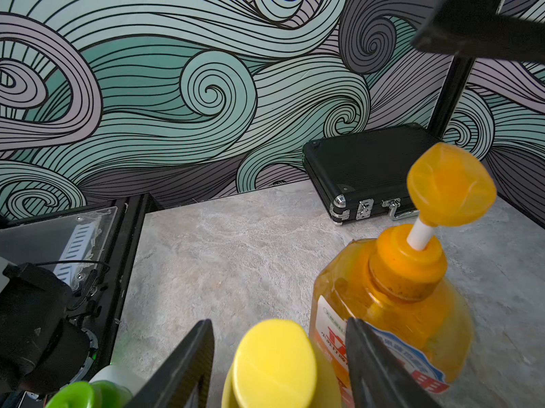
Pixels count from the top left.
When the yellow bottle near x=383, y=284 and the black hard case near x=358, y=166 are compared by distance to the fingertips, the closer is the yellow bottle.
